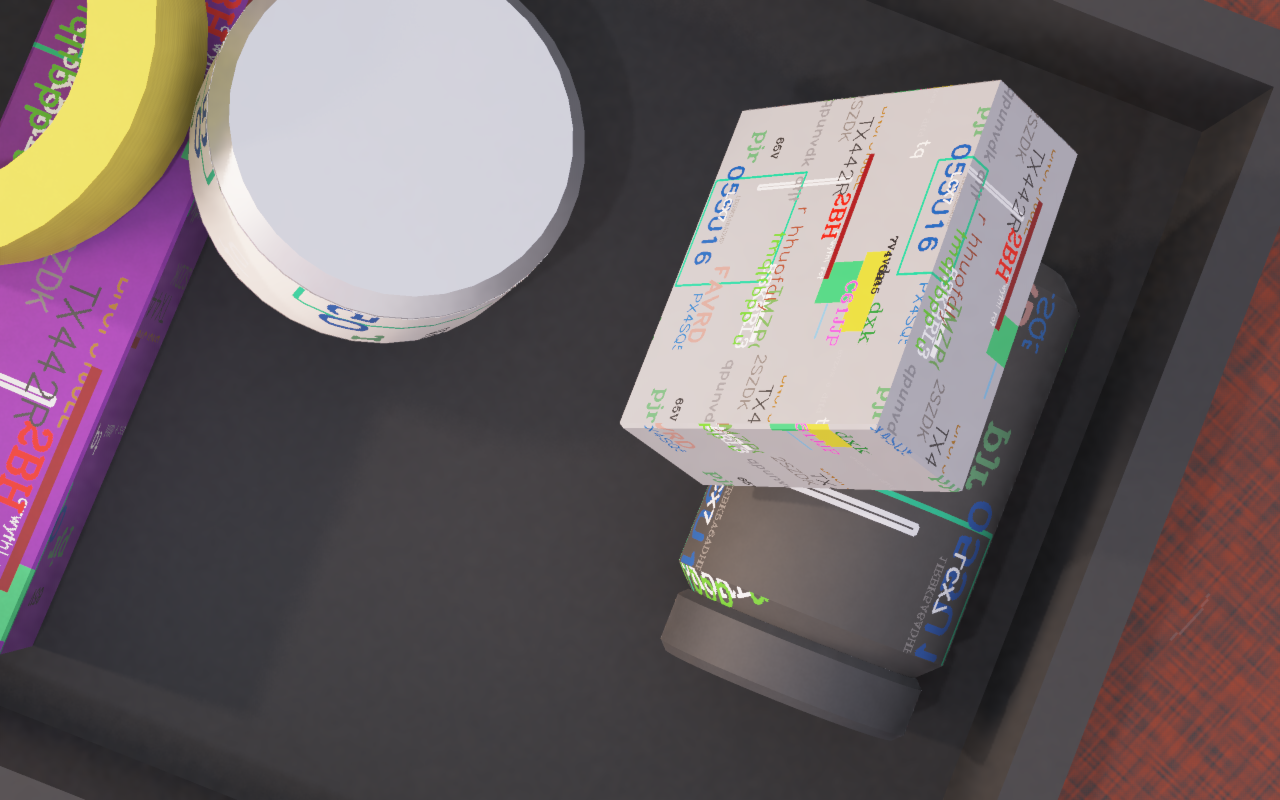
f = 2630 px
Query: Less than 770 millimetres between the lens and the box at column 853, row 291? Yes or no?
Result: Yes.
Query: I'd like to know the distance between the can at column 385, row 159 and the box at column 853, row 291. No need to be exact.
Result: 112 millimetres.
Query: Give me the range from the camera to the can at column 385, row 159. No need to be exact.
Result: 572 millimetres.
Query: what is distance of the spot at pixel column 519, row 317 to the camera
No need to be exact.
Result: 637 millimetres.
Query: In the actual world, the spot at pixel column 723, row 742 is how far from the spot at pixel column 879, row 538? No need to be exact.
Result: 88 millimetres.
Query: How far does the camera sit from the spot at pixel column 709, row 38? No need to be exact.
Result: 640 millimetres.
